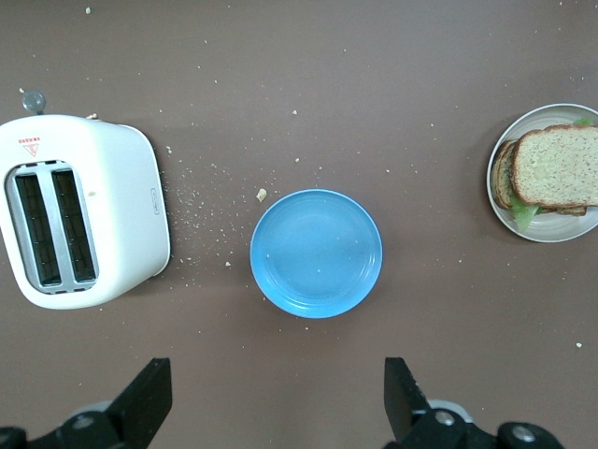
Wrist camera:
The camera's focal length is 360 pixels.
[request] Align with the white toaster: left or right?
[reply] Left
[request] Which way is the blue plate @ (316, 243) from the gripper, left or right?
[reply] Right
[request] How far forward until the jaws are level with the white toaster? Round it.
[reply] 24 centimeters
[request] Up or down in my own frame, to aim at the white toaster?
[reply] Up
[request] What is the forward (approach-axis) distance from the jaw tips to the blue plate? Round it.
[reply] 39 centimeters
